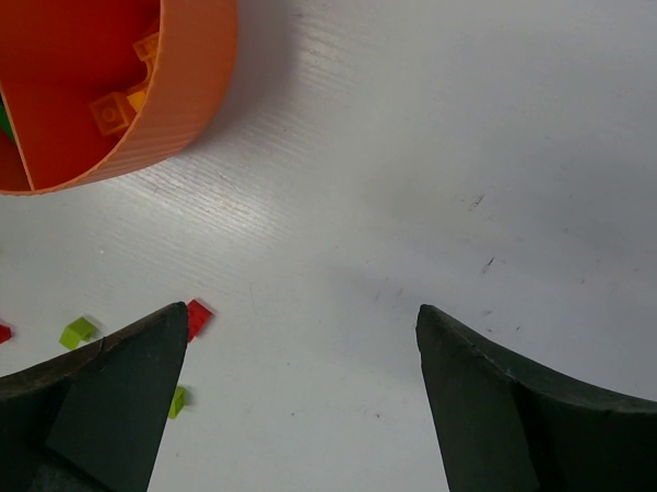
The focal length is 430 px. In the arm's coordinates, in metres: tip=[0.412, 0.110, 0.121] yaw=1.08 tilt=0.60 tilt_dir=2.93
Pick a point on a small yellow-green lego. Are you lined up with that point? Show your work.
Small yellow-green lego: at (78, 332)
Spot straight below the gripper: (343, 237)
Offset right in the picture ~ -0.182 m
Offset up in the picture ~ -0.073 m
Picture right, in the arm's axes = (cos(yaw), sin(yaw)) = (cos(1.08), sin(1.08)) = (0.471, 0.882)
Picture up, in the arm's axes = (-sin(yaw), cos(yaw)) = (-0.882, 0.471)
Move = offset right * picture right + offset up * picture up = -0.182 * (0.471, 0.882) + (-0.073) * (-0.882, 0.471) = (-0.021, -0.195) m
New position = tip + move = (0.412, 0.110) + (-0.021, -0.195) = (0.391, -0.085) m
Distance to move = sqrt((-0.021)**2 + (-0.195)**2) = 0.196 m
Lined up (within 0.02 m)? 0.196 >= 0.02, so no
